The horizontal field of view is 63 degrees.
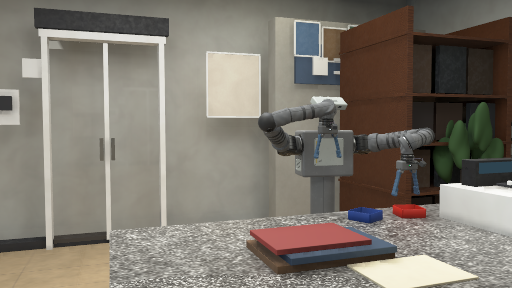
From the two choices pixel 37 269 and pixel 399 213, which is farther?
pixel 37 269

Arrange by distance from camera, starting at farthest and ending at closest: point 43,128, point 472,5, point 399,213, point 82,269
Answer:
point 472,5 > point 43,128 > point 82,269 > point 399,213

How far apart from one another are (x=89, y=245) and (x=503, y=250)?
4278 millimetres

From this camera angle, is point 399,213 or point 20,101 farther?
point 20,101

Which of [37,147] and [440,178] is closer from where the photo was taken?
[440,178]

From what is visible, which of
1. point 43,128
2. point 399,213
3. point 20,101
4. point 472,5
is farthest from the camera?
point 472,5

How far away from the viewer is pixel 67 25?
14.752 feet

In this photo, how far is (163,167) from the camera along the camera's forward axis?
487.4cm

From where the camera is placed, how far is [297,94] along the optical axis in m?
5.205

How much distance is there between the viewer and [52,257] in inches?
167.33

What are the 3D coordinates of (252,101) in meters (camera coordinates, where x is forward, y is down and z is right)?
(5.203, -0.529, -0.044)

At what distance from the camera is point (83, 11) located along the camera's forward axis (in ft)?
16.106

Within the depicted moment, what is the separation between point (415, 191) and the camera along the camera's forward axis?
2104 mm

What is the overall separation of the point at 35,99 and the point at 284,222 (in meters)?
4.004

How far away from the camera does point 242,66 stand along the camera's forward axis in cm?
514.2

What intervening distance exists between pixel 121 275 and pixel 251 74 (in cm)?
415.2

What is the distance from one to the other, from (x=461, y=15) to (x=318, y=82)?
2.079 m

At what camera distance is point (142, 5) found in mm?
5125

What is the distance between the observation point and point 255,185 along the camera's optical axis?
5708 mm

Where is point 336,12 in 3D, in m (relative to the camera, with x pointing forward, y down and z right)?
(6.011, -1.892, 1.158)

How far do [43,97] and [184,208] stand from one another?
211.3 centimetres

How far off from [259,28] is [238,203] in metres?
2.378

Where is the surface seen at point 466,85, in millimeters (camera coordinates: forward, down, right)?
(4605, -645, 2321)
